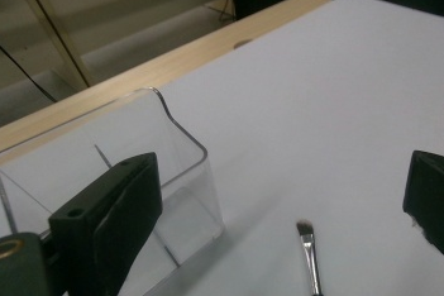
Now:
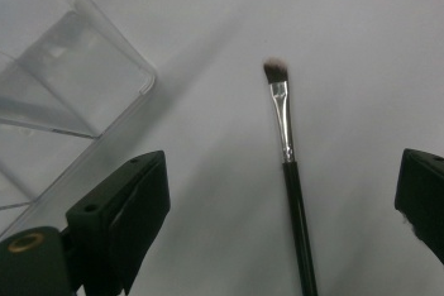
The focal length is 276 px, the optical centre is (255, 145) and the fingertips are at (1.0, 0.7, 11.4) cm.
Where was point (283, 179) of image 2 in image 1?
out of view
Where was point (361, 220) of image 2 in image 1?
out of view
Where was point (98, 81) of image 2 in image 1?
[187, 228]
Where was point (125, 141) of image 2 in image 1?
[196, 271]
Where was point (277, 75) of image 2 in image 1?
[306, 230]
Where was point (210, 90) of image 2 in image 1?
[259, 238]
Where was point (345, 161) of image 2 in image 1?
out of view
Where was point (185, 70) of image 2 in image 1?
[243, 224]
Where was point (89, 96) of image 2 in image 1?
[179, 238]
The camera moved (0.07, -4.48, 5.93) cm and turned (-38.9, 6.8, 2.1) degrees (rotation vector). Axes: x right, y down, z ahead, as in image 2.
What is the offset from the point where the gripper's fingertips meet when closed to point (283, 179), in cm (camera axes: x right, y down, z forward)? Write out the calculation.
In image 1: out of view, so can't triangulate
Depth ≈ 13.8 cm
Right of the camera = (x − centre x) × depth / focal length = (283 − 255) × 13.8 / 276 = 1.4 cm
Down from the camera = (y − centre y) × depth / focal length = (179 − 145) × 13.8 / 276 = 1.7 cm
Offset = (right, down, depth) − fingertips = (1.4, 1.7, 13.8) − (1.0, 0.7, 11.4) = (0.4, 1.0, 2.4) cm
Would the fingertips close on that exact spot? no
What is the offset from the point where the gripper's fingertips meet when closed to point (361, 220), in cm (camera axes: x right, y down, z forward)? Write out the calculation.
In image 1: out of view, so can't triangulate
Depth ≈ 13.9 cm
Right of the camera = (x − centre x) × depth / focal length = (361 − 255) × 13.9 / 276 = 5.3 cm
Down from the camera = (y − centre y) × depth / focal length = (220 − 145) × 13.9 / 276 = 3.8 cm
Offset = (right, down, depth) − fingertips = (5.3, 3.8, 13.9) − (1.0, 0.7, 11.4) = (4.3, 3.1, 2.5) cm
Would the fingertips close on that exact spot? no
